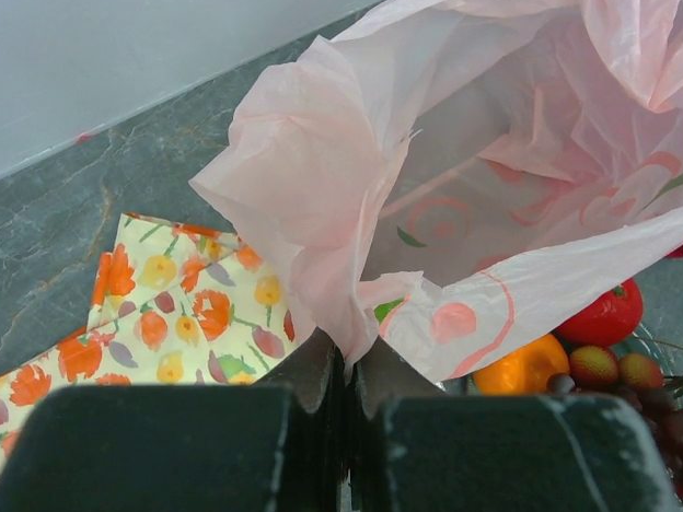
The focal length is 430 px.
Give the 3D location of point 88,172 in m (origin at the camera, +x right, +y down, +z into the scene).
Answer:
(-0.252, -0.083, 0.428)

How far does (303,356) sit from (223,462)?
67 mm

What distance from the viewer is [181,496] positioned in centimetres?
2.9

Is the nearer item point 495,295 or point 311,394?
point 311,394

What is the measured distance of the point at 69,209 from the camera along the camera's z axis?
0.417 m

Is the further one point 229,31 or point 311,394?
point 229,31

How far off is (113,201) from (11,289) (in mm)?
118

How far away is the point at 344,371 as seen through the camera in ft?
0.301

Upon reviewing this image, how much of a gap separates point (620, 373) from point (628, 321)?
0.046 meters

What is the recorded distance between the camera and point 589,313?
36.1 cm

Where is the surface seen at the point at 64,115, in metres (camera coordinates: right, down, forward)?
(-0.261, -0.132, 0.405)

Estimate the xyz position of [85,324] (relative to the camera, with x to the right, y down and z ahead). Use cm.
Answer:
(-23.4, 6.3, 39.4)

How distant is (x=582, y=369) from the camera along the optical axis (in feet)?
1.184

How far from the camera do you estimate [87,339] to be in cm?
36.8

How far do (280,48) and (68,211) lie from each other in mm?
281

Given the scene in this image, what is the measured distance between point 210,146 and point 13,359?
0.266 metres

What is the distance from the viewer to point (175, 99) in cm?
45.5

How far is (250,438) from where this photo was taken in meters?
0.032

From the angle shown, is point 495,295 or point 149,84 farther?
point 149,84

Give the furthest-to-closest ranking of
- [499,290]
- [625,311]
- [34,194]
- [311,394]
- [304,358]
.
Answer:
1. [34,194]
2. [625,311]
3. [499,290]
4. [304,358]
5. [311,394]

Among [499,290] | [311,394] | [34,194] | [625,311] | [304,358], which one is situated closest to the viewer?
[311,394]

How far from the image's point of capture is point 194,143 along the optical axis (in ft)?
1.463
